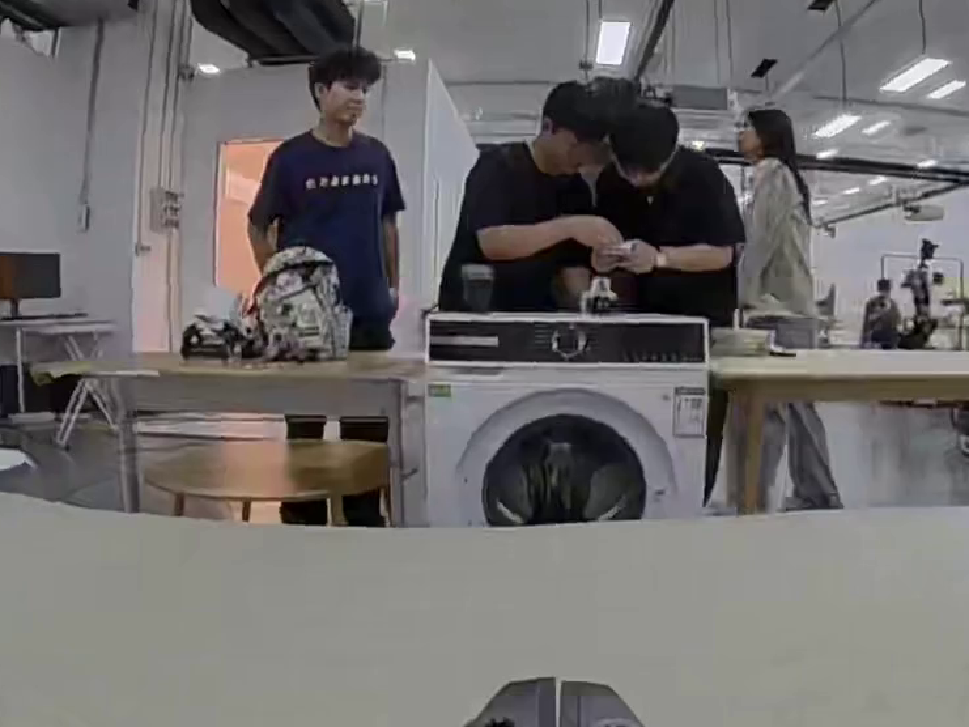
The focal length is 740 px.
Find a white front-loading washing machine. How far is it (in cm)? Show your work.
Position in the image: (551, 413)
Edge pixels: (425, 418), (705, 422)
Span in the image = sqrt((705 - 425)^2 + (422 - 418)^2) = 280 px
Real span: about 57.7 cm
Distance from the camera = focal length * real span / span in the image = 740 * 57.7 / 280 = 152.5 cm
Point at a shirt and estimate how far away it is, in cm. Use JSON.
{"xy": [324, 196], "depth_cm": 236.3}
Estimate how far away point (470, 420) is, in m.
1.508
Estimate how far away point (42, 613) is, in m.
0.595
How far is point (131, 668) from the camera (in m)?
0.527
